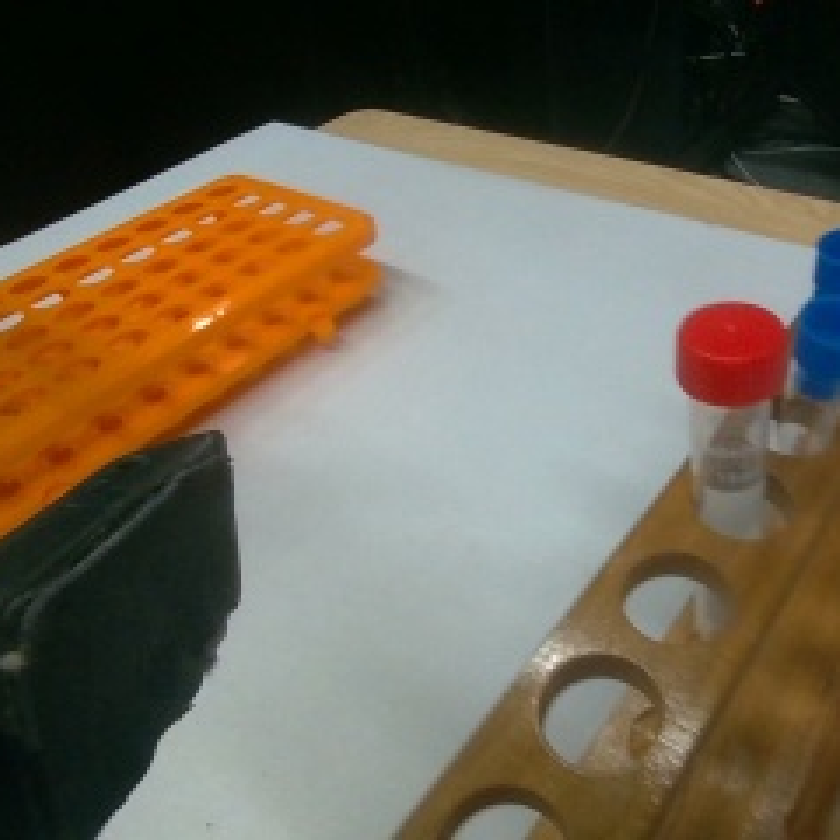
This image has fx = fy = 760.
Would taping a card over the left half of the image leave the red cap near [733, 334] mostly uncovered?
(a) no
(b) yes
b
With columns numbered from the left edge, is the column shift that would bring the orange rack near [78, 358] to the centre positive or negative?
(a) positive
(b) negative
a
Would turning the camera to the right make the red cap near [733, 334] drift toward the edge of the frame?
(a) no
(b) yes
a
